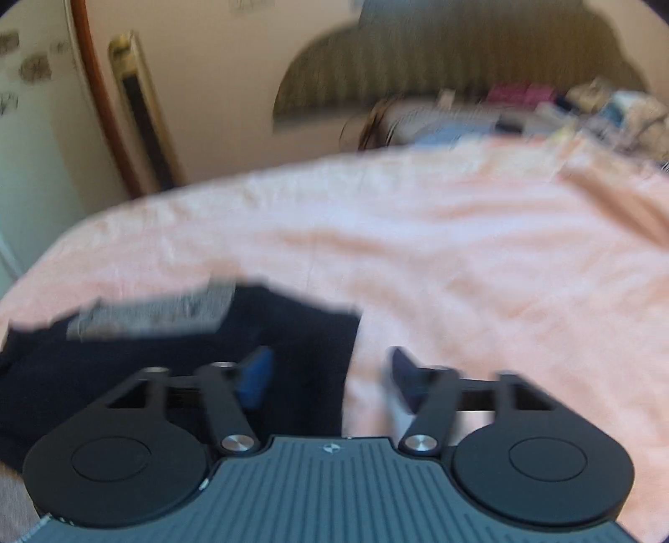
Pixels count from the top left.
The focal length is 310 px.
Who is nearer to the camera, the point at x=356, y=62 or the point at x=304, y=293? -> The point at x=304, y=293
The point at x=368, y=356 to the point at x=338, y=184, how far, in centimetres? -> 25.6 cm
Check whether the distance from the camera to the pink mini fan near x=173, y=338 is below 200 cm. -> Not found
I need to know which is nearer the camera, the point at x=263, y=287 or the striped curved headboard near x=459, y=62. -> The point at x=263, y=287
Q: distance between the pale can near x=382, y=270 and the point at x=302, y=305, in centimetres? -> Not in view
